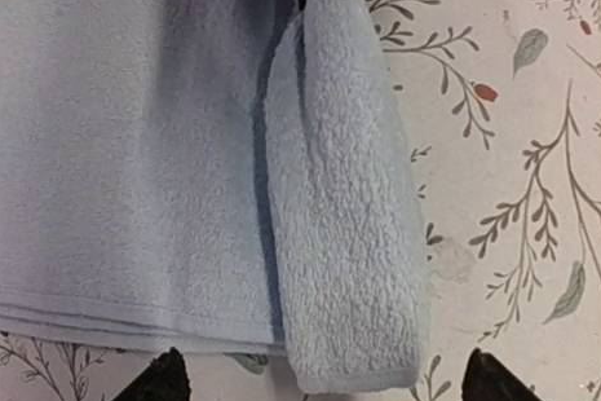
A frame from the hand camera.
I need to move sideways to line up with the blue towel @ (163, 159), and the move is 7cm to the left.
In the gripper's forward direction, the gap from the tips to the blue towel measures 10cm.
